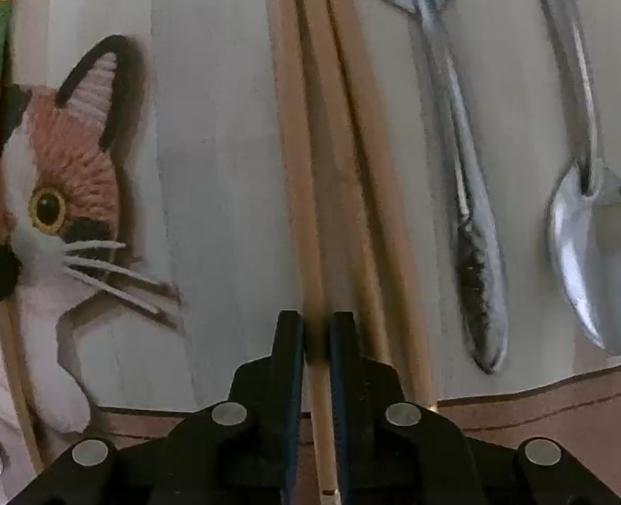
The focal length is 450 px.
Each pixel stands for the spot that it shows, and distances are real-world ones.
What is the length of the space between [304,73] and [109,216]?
7.7cm

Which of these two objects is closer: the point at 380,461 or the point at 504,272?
the point at 380,461

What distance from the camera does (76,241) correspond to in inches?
5.49

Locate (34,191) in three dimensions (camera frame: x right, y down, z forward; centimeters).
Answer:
(-9.8, -2.0, 13.8)

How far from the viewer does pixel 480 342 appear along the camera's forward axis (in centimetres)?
12.9

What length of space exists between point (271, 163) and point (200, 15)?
0.05m

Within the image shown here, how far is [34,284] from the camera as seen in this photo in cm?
14.5

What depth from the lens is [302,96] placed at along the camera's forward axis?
0.12 m

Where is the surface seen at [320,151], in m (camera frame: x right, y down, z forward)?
(0.003, -0.029, 0.126)

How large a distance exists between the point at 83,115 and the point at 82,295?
0.06 meters

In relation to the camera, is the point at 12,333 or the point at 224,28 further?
the point at 12,333

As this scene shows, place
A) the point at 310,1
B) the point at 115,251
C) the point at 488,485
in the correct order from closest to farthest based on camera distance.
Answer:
the point at 488,485 < the point at 310,1 < the point at 115,251

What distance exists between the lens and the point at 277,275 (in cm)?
13.3

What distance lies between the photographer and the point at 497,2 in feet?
0.37

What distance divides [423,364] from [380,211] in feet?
0.16

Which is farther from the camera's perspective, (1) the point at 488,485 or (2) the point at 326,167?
(2) the point at 326,167

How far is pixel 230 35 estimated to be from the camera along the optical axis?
123 millimetres

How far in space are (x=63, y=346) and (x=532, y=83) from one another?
18.2cm

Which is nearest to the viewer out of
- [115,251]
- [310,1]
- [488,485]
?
[488,485]

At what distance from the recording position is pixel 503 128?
0.12 meters

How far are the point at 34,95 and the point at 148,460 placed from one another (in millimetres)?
131

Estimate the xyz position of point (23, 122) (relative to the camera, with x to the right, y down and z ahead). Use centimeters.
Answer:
(-10.5, -4.5, 13.5)

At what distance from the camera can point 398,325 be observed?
0.426ft
